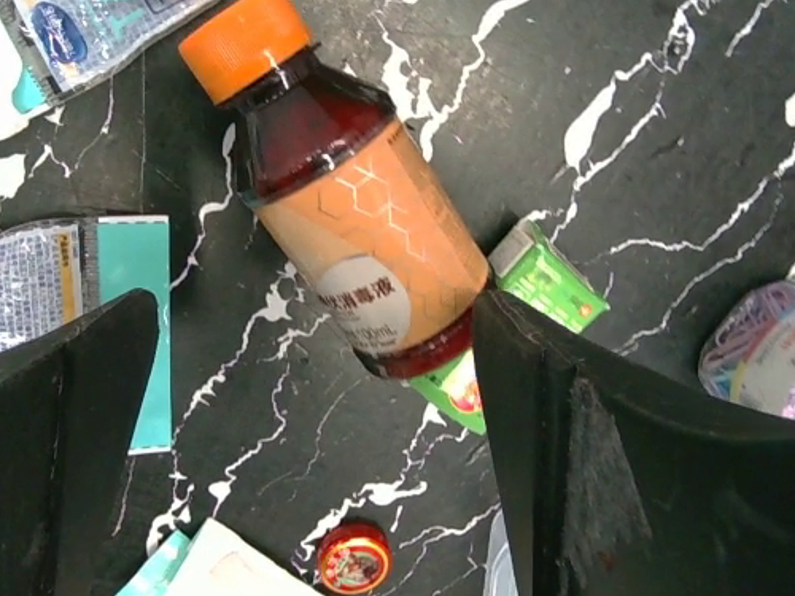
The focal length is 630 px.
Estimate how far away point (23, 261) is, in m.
0.170
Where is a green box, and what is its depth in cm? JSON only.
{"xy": [546, 278], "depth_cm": 17.8}
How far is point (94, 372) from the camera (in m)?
0.109
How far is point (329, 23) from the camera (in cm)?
17.1
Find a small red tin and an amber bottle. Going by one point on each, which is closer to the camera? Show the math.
Small red tin: at (356, 558), depth ≈ 21.7 cm
Amber bottle: at (347, 224), depth ≈ 14.3 cm
Compare the depths: 14.3 < 21.7
Closer: amber bottle
